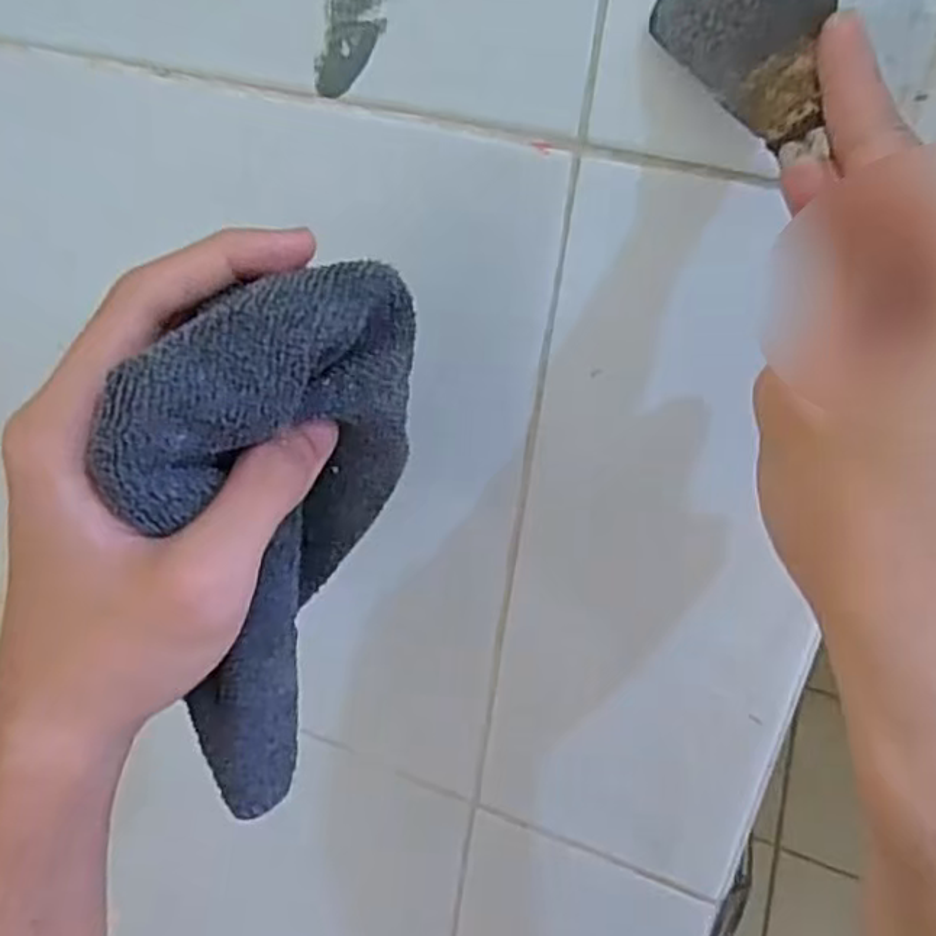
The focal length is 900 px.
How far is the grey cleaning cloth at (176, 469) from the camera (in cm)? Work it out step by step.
Opposite edges: (399, 274), (216, 784)
Actual size ≈ 15.8 cm
Apparent size = √((399 − 216)² + (784 − 274)²) = 542 px
Depth = focal length × actual size ÷ apparent size = 900 × 15.8 ÷ 542 = 26.2 cm
